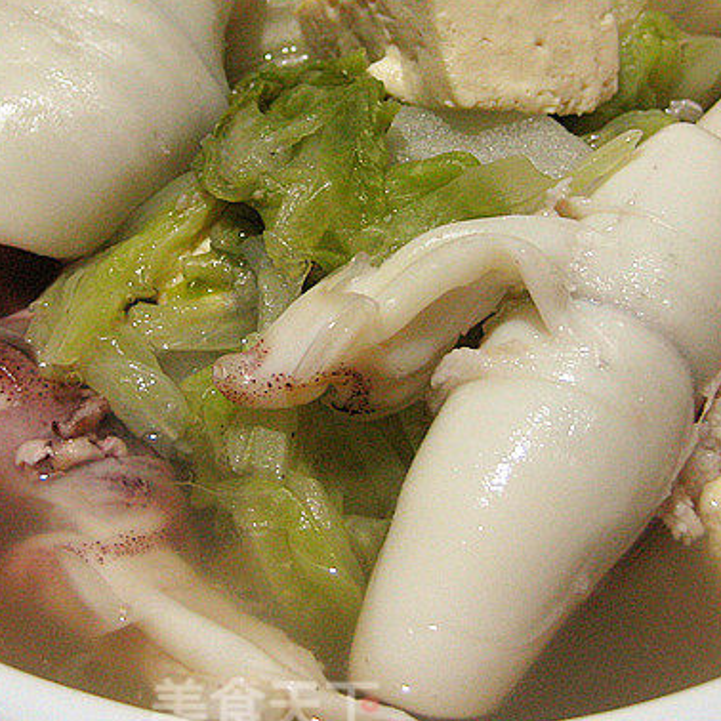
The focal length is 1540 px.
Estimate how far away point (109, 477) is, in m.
0.199
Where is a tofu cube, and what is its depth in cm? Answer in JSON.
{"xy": [481, 23], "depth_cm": 21.0}
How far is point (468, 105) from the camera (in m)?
0.213
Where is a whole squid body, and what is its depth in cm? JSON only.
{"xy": [525, 405], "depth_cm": 17.5}
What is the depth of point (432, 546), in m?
0.174
